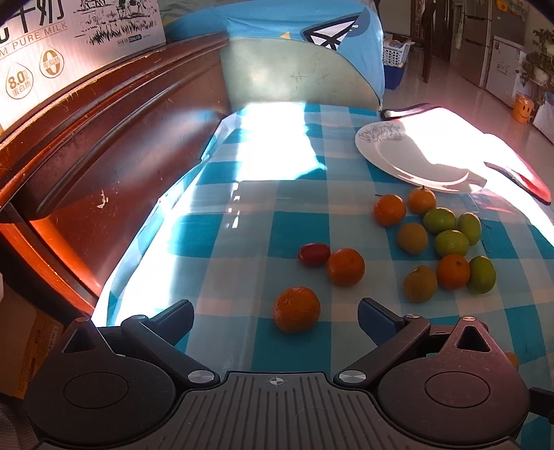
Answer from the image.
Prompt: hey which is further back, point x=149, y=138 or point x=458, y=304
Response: point x=149, y=138

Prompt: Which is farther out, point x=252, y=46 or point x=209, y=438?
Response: point x=252, y=46

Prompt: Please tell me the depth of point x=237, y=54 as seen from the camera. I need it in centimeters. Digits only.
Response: 40.1

